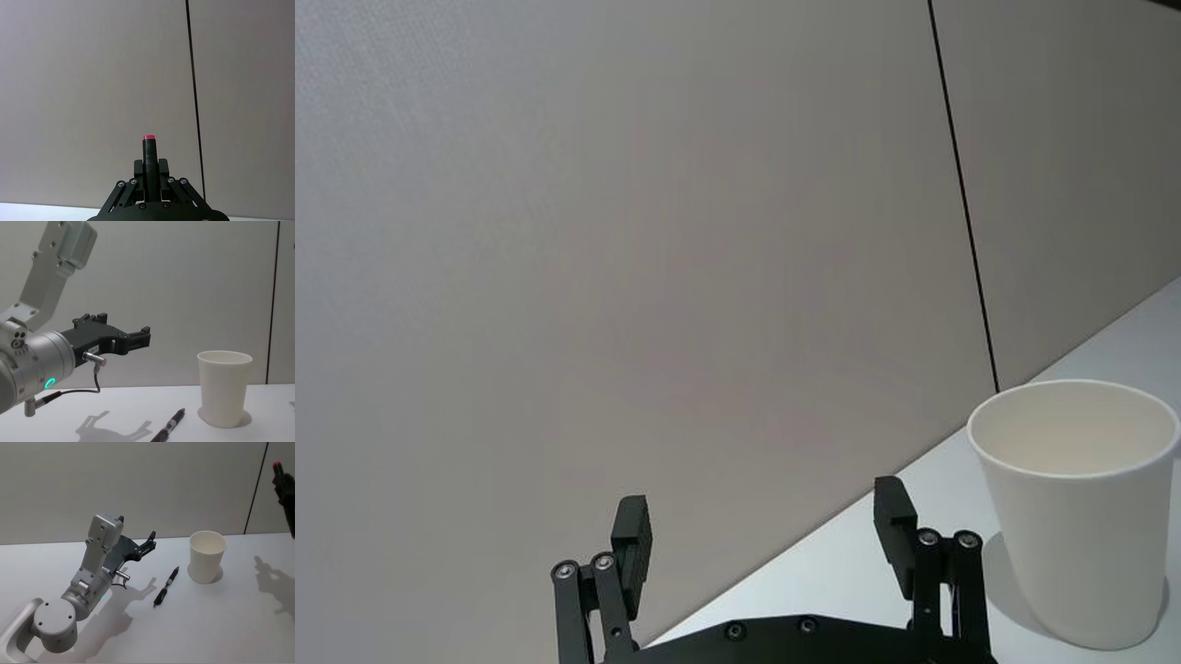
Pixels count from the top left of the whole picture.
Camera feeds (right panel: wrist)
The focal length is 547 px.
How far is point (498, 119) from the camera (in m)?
0.275
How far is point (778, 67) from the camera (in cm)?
34.9
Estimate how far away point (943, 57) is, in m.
0.416
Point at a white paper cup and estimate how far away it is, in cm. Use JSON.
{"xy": [1077, 514], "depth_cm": 23.7}
